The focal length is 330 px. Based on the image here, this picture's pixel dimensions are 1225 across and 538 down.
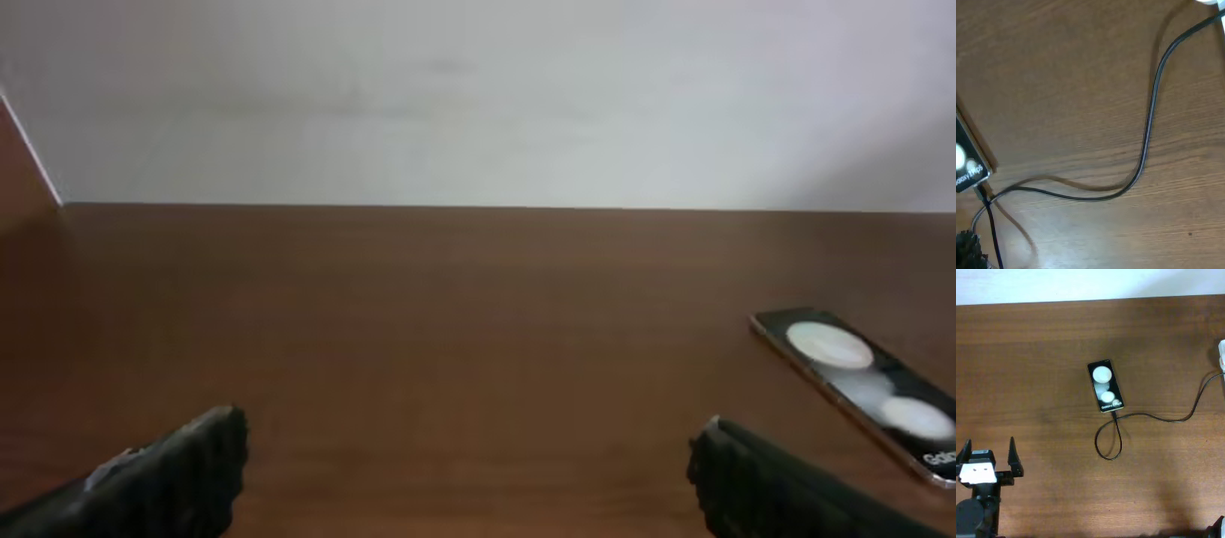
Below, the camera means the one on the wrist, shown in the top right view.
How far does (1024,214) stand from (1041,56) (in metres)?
0.194

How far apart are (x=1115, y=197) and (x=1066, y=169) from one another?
6.3 cm

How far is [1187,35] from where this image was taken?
0.271 meters

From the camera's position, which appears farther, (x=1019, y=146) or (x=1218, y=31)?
(x=1019, y=146)

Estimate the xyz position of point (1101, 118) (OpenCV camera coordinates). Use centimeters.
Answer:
(1.2, -1.6, 33.2)

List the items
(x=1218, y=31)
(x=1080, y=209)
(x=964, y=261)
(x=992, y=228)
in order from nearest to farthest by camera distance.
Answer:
(x=964, y=261) < (x=1218, y=31) < (x=1080, y=209) < (x=992, y=228)

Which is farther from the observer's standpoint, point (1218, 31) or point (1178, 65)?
point (1178, 65)

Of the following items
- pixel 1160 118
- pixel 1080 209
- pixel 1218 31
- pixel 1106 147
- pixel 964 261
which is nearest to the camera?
pixel 964 261

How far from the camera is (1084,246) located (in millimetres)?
386

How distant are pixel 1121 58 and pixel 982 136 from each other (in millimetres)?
204

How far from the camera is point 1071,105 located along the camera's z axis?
0.345 m

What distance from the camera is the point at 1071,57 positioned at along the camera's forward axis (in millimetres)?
330

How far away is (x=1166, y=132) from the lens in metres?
0.304

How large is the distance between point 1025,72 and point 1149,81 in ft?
0.454

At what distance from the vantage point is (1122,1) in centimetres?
29.2

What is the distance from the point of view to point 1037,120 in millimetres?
369

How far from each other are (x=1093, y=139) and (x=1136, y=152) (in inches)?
1.90

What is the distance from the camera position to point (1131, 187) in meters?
0.337

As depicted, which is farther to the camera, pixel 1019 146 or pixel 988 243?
pixel 988 243

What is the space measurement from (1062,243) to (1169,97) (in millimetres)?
224

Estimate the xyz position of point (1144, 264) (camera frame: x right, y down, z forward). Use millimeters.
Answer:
(60, 144, 355)

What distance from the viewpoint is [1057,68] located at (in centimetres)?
34.1

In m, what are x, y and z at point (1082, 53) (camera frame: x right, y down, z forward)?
(-0.007, -0.080, 0.323)
